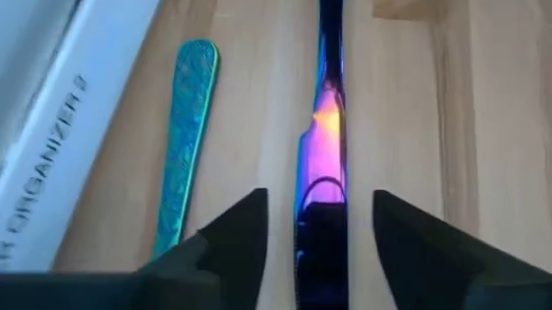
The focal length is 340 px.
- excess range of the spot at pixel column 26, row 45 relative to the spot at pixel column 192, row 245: 8 cm.
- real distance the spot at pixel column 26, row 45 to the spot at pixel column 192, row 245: 14 cm.
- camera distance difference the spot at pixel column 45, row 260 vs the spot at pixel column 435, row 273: 6 cm.
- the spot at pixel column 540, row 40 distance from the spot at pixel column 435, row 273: 13 cm.
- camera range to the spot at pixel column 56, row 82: 11 cm.
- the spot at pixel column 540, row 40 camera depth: 14 cm.
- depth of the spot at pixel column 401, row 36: 15 cm.
